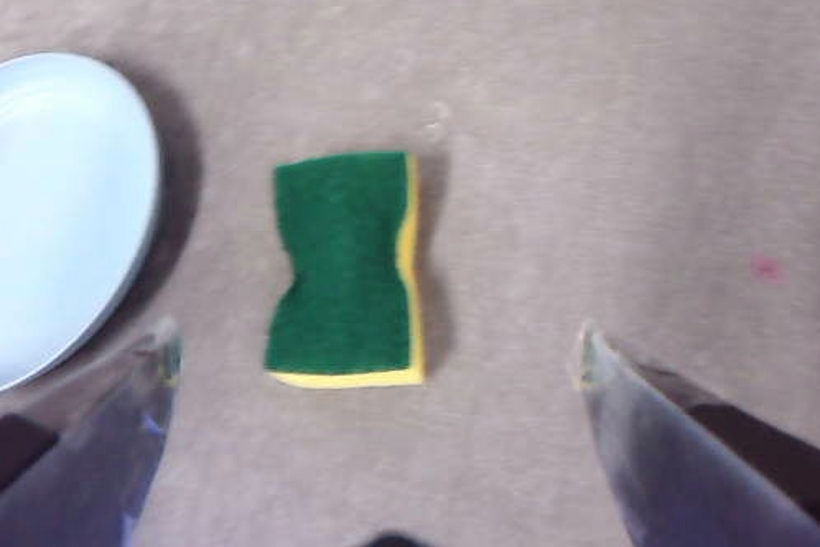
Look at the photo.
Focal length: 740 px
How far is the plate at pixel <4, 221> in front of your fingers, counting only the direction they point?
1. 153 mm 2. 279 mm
2.
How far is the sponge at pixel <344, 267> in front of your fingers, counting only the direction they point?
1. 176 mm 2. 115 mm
1.
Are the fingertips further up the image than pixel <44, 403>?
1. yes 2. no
1.
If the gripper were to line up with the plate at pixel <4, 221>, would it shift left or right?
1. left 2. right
1.
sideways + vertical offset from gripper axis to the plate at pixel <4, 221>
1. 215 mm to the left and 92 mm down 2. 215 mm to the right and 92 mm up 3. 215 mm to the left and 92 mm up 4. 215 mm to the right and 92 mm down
1.
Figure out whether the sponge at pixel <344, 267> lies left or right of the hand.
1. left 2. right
1.
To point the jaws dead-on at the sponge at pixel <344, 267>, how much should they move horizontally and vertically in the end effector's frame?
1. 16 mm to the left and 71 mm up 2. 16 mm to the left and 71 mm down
2.
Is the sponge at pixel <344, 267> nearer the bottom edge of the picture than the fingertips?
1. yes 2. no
2.
